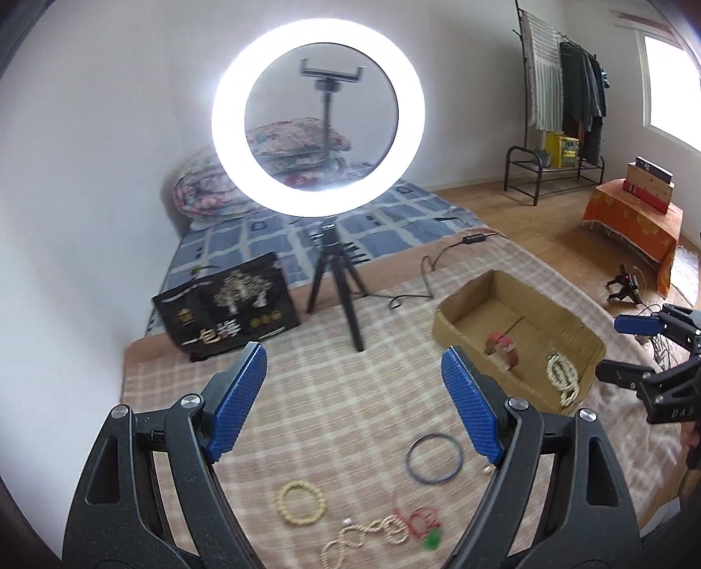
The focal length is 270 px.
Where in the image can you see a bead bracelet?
(301,500)

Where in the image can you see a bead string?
(360, 536)

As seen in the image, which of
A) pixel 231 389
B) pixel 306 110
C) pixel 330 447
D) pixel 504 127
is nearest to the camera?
pixel 231 389

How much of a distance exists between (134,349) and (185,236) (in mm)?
677

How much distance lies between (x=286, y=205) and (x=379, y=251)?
15.33 inches

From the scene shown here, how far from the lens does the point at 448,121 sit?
5.148 ft

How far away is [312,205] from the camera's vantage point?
0.34 meters

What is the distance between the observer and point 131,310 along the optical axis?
0.49 meters

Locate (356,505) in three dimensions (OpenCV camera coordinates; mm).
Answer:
(6, 262, 225)

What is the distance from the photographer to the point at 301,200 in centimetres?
32.7

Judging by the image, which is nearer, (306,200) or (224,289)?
(306,200)

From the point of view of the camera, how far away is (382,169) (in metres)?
0.33

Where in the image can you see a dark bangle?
[433,459]

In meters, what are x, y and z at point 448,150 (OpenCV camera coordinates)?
(0.699, -0.899, 1.700)

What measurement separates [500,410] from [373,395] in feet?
1.01

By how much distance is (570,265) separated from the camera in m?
0.99

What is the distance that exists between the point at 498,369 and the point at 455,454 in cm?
12.0

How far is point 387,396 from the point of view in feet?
1.14

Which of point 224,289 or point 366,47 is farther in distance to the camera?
point 224,289

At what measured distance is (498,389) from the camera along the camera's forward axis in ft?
0.26
